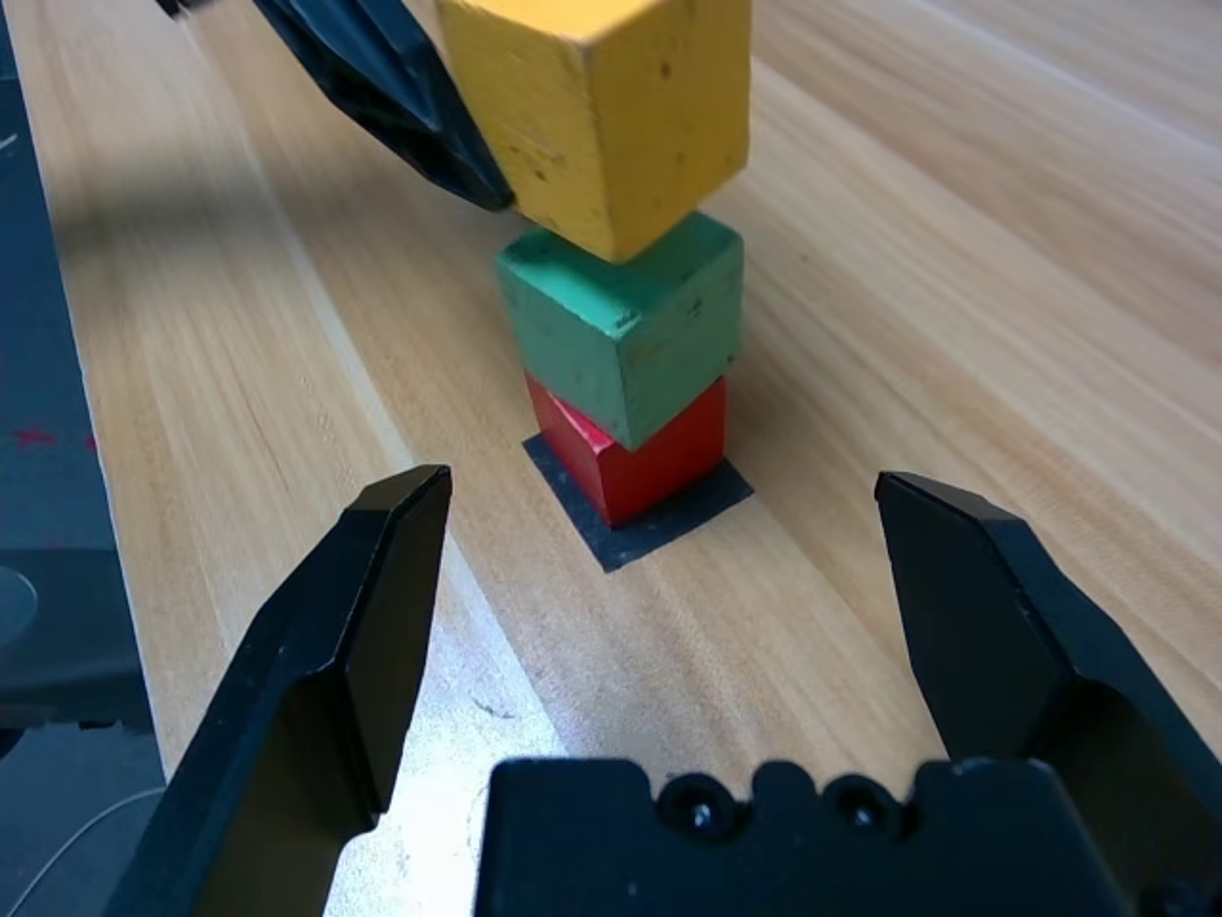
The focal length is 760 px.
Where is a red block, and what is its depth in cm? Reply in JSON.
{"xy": [621, 482], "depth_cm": 20.1}
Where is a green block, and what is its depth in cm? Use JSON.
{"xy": [631, 339], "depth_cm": 15.8}
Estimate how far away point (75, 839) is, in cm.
92.0
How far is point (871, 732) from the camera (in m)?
0.175
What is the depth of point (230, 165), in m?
0.348
